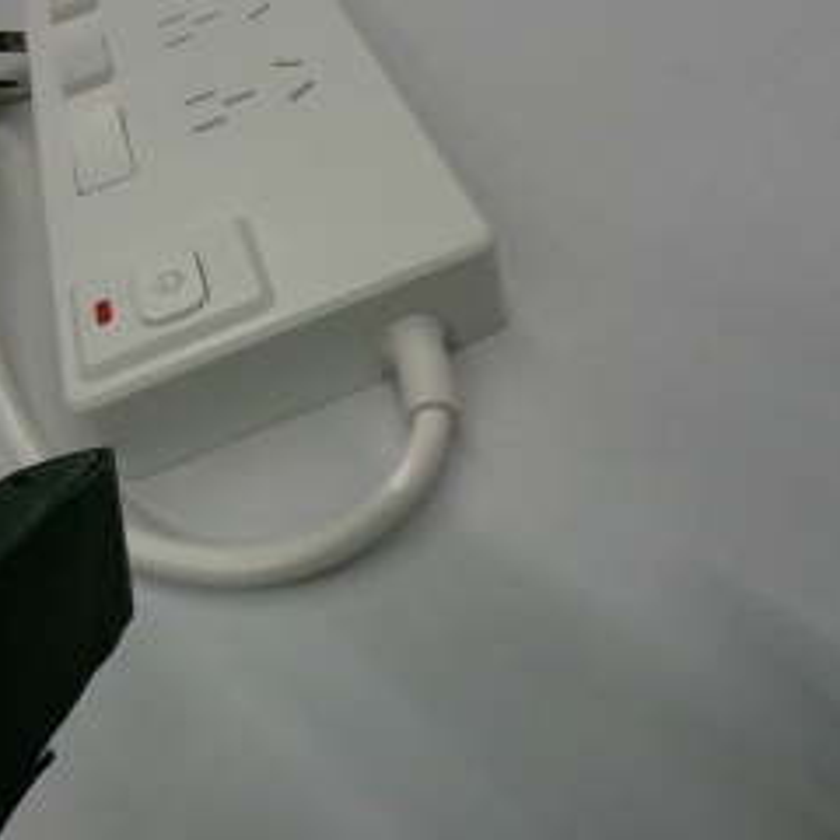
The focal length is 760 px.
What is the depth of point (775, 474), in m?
0.131
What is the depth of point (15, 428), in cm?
15.5
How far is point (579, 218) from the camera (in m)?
0.175
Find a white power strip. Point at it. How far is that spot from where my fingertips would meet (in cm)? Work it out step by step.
Where the fingertips would meet: pixel (481, 478), depth ≈ 11.2 cm
White power strip: pixel (267, 225), depth ≈ 15.4 cm
Ahead = object depth - fingertip depth = 15.4 - 11.2 = 4.2 cm
Right of the fingertips ≈ -4.0 cm
Down from the fingertips ≈ -4.8 cm
Total distance = √(ahead² + right² + down²) = √(4.2² + (-4.0)² + (-4.8)²) = 7.5 cm
